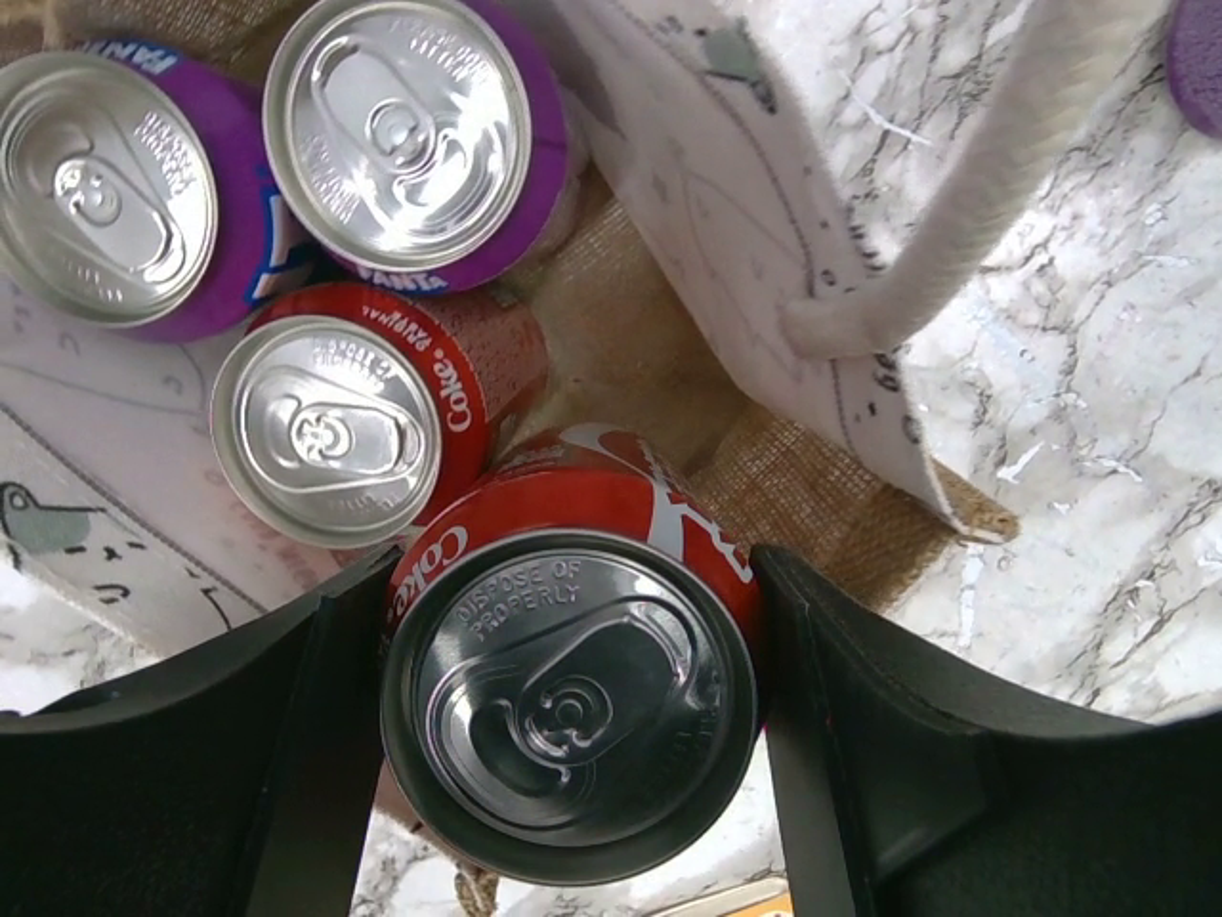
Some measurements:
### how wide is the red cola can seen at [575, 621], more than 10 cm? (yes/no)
no

